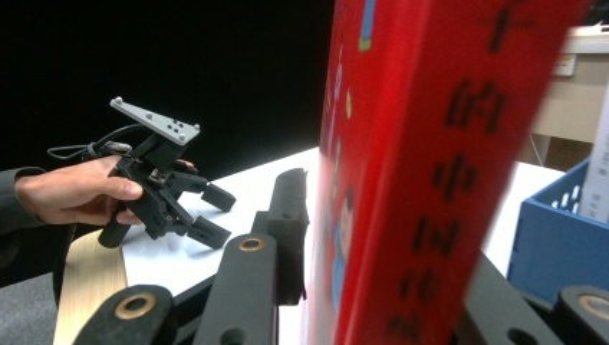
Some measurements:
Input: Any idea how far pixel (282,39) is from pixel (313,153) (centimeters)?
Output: ~88.9 cm
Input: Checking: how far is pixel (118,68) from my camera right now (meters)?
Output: ~1.005 m
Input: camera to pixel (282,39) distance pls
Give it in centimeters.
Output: ~128.1 cm
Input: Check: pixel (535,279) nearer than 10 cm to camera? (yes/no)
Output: No
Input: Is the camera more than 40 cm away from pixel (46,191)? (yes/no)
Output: No
